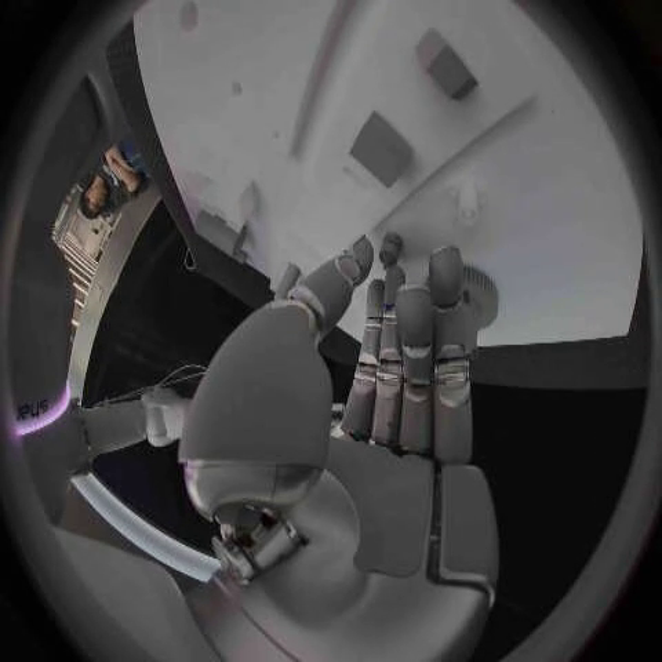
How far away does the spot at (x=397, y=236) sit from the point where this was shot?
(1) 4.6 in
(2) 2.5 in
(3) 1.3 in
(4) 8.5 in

(1)

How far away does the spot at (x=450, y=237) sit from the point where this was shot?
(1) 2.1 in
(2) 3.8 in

(2)

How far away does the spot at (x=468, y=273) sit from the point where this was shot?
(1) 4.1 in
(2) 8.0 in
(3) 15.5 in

(1)

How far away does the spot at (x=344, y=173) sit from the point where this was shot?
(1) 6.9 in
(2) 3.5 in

(2)

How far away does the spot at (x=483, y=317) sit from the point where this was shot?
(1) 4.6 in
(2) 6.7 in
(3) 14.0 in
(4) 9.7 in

(1)

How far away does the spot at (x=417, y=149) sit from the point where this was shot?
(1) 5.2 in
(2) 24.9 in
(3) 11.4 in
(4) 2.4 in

(4)

